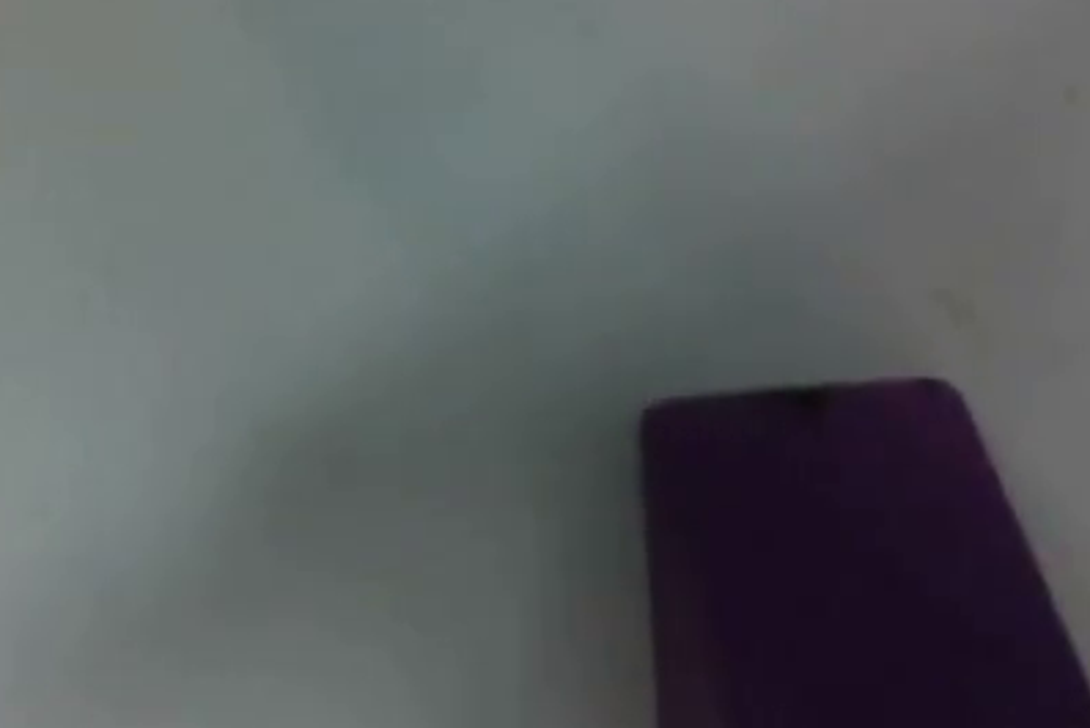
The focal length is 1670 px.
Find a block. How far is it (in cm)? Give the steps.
Position in the image: (863, 707)
Endpoints: (657, 718), (1089, 684)
Apparent size = sqrt((1089 - 657)^2 + (718 - 684)^2) = 433 px
Actual size: about 3.4 cm
Depth = focal length * actual size / apparent size = 1670 * 3.4 / 433 = 13.1 cm
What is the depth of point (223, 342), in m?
0.149
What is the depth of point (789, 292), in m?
0.152
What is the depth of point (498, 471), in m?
0.151
